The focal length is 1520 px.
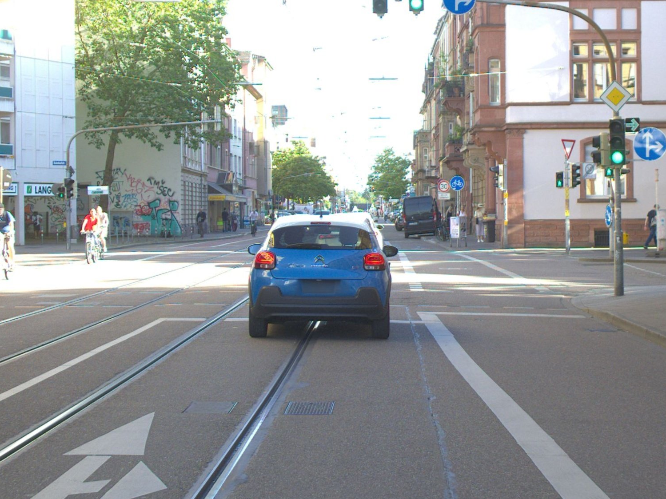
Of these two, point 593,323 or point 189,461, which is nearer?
point 189,461

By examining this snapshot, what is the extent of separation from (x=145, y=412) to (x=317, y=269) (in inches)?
241

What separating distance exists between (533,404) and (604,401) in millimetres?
714

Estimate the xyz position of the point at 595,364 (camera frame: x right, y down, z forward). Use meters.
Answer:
(2.66, 1.16, 15.41)

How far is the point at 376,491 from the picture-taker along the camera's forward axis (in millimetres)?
8303

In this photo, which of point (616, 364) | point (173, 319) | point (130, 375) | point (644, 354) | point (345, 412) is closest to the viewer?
point (345, 412)

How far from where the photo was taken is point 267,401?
1234 cm

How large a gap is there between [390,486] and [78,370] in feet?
21.6

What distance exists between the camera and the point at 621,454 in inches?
379

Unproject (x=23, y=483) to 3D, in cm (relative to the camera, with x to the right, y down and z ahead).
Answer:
(-174, 131, 861)

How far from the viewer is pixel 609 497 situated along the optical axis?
817 centimetres

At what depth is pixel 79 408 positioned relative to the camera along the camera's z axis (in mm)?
11792

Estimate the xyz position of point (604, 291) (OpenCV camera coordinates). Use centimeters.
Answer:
(511, 79, 2859)

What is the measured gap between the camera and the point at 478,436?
10.2 m

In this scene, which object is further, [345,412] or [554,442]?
[345,412]

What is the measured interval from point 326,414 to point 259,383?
207 centimetres

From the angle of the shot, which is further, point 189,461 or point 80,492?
point 189,461

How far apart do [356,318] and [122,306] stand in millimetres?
7303

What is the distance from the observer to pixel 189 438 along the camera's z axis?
1018cm

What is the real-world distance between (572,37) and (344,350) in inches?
1767

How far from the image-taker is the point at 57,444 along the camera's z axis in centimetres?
1013

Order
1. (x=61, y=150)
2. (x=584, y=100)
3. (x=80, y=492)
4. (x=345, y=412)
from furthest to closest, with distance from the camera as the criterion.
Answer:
(x=61, y=150) → (x=584, y=100) → (x=345, y=412) → (x=80, y=492)

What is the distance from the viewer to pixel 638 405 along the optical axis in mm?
12112
